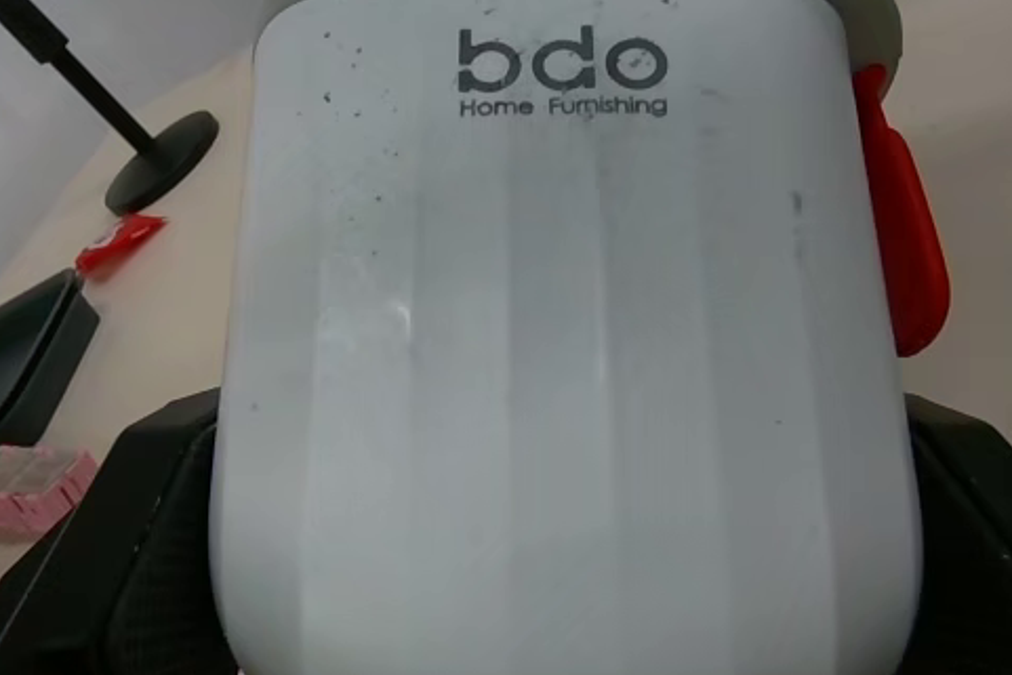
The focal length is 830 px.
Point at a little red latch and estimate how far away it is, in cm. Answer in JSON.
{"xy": [907, 232], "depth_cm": 8.6}
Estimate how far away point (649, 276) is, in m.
0.068
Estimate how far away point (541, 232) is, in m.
0.070
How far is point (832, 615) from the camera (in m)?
0.062
